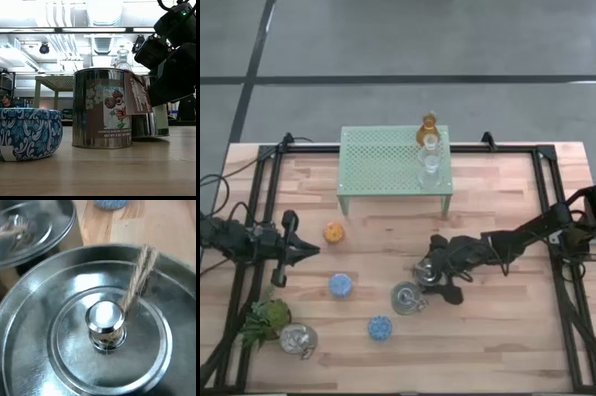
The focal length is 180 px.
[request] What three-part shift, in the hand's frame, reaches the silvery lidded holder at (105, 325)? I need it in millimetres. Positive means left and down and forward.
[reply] (+4, -18, -29)
